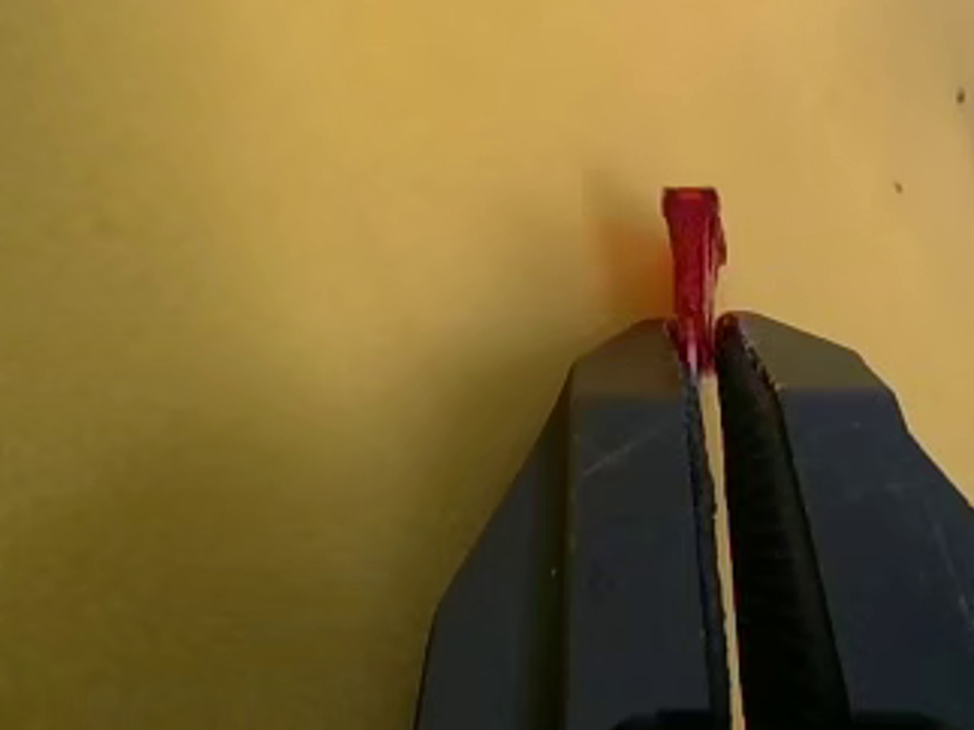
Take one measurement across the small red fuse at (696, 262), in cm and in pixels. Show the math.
Real span ≈ 1.6 cm
Opposite edges: (689, 189), (708, 372)
Apparent span = √((708 - 689)² + (372 - 189)²) = 184 px
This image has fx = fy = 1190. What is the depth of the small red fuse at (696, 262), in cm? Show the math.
Distance from the camera = focal length · real span / apparent span = 1190 · 1.6 / 184 = 10.3 cm
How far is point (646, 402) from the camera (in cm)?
8.2
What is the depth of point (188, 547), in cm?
6.9
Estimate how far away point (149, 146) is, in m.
0.075
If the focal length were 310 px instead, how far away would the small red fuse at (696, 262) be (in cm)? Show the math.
Distance from the camera = focal length · real span / apparent span = 310 · 1.6 / 184 = 2.7 cm
